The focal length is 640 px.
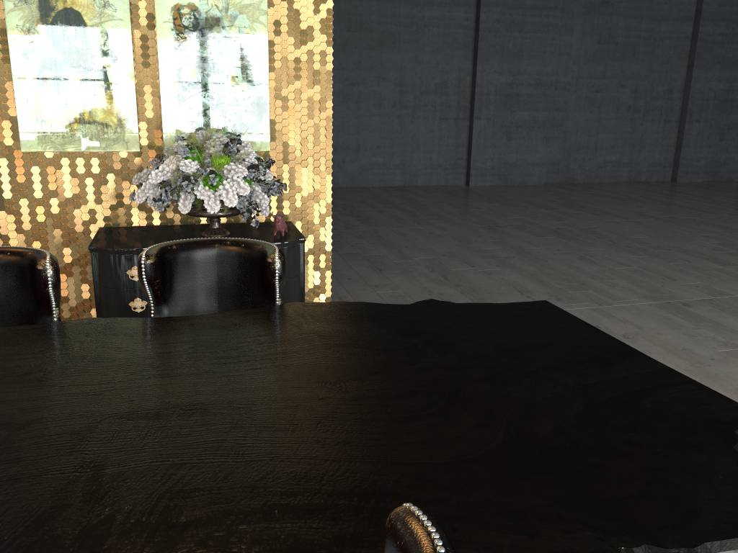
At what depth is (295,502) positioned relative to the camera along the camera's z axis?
113cm

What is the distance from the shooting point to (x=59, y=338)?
1.84 meters

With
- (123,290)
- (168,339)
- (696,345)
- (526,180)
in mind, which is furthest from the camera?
(526,180)

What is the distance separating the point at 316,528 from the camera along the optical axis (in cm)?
106

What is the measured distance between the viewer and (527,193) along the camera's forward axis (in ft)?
37.6

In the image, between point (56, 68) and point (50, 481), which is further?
point (56, 68)

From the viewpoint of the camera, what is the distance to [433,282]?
19.0 ft

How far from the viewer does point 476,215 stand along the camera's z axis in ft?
30.0

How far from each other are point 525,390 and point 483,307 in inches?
25.6

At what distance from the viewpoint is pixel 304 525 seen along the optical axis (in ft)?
3.50

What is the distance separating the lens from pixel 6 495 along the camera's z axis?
3.70 ft

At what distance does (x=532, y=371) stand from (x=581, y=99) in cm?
1208

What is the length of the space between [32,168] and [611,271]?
16.7ft

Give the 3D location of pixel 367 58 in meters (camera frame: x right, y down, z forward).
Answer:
(-0.03, -3.72, 11.23)

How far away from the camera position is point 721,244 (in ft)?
25.0

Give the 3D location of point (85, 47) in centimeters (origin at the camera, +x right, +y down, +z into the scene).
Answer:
(-177, -139, 399)

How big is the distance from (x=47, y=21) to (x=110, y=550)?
151 inches

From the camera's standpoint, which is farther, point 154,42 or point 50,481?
point 154,42

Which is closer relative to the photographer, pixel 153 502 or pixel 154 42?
pixel 153 502

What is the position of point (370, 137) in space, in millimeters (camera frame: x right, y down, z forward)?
(20, -2415, 11603)

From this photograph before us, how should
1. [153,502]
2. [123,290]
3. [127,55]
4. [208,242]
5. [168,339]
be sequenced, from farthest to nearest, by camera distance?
[127,55] → [123,290] → [208,242] → [168,339] → [153,502]

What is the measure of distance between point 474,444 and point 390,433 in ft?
0.59

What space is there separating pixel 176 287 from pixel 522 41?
36.0 feet
